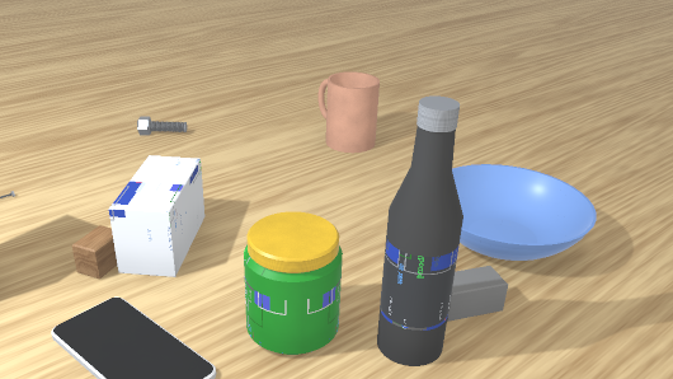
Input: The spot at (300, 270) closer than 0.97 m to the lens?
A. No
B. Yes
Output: B. Yes
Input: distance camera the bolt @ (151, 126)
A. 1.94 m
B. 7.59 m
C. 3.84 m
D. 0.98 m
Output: D. 0.98 m
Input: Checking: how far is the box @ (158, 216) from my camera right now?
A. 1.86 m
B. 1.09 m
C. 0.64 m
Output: C. 0.64 m
